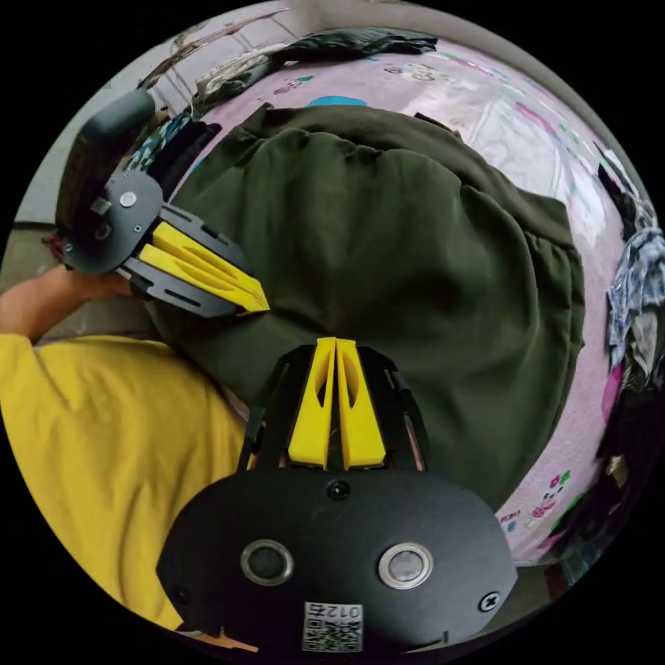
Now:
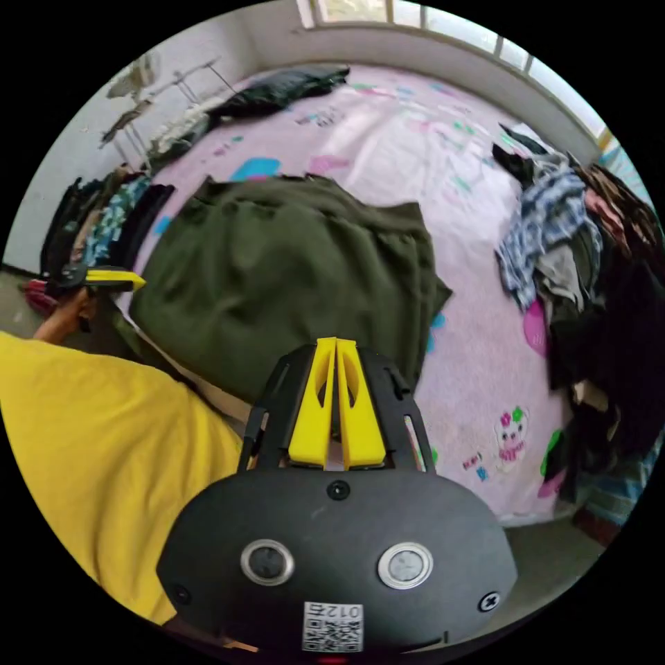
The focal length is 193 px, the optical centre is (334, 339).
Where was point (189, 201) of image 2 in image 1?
[234, 132]
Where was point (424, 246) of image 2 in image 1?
[577, 271]
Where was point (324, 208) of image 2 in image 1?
[458, 169]
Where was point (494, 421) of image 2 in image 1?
[546, 482]
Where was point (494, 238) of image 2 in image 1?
[607, 278]
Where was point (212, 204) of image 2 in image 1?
[267, 136]
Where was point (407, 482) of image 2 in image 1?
on the gripper
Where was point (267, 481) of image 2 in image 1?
on the gripper
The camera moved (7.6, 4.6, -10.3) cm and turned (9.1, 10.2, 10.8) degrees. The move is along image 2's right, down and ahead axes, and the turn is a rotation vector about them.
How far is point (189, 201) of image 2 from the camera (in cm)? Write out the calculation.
Same point in image 1: (234, 132)
Lens distortion: too large to triangulate
Estimated depth: about 28.7 cm
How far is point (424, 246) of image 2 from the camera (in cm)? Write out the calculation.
Same point in image 1: (577, 271)
Lens distortion: too large to triangulate
Estimated depth: about 24.3 cm
